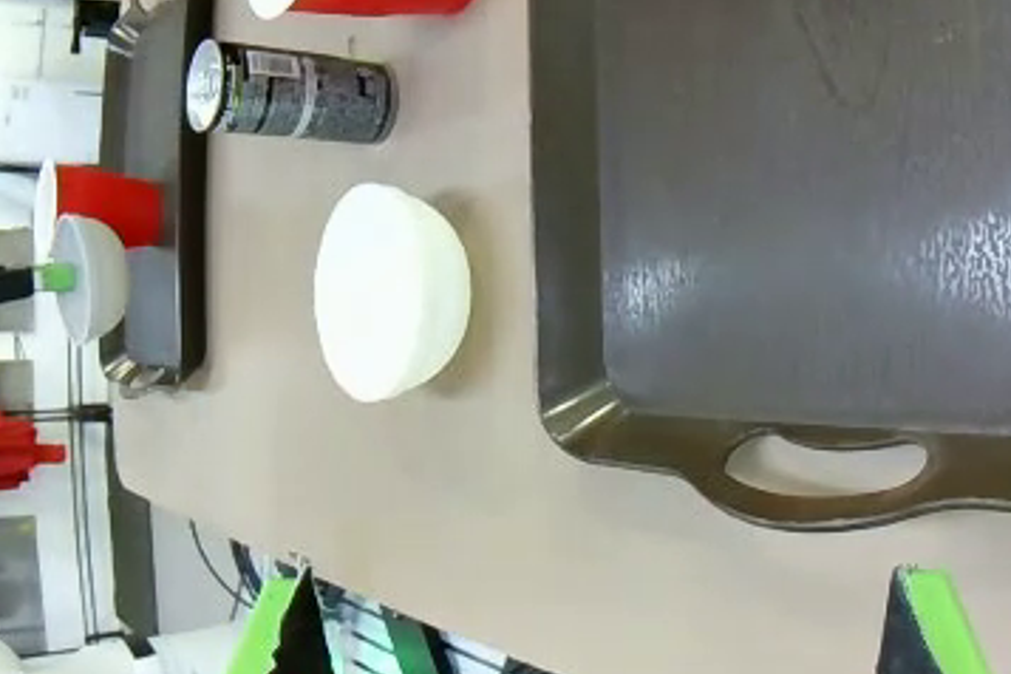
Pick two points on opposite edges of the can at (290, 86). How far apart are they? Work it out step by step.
Actual size ≈ 4.8 cm
Endpoints: (287, 138), (293, 53)
Size in pixels = √((293 − 287)² + (138 − 53)²) = 85 px
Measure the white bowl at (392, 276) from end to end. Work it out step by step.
Actual size ≈ 10.5 cm
Endpoints: (392, 188), (392, 397)
Size in pixels = 397 − 188 = 209 px
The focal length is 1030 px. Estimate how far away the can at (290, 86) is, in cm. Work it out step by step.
Depth = focal length × actual size ÷ size in pixels = 1030 × 4.8 ÷ 85 = 58.2 cm
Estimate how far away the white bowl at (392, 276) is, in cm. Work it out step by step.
Depth = focal length × actual size ÷ size in pixels = 1030 × 10.5 ÷ 209 = 51.7 cm
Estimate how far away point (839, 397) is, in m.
0.360
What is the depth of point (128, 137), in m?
1.012
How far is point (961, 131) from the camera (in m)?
0.320
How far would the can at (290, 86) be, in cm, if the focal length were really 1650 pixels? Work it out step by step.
Depth = focal length × actual size ÷ size in pixels = 1650 × 4.8 ÷ 85 = 93.2 cm
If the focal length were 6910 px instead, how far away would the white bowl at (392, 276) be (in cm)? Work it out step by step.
Depth = focal length × actual size ÷ size in pixels = 6910 × 10.5 ÷ 209 = 347.2 cm
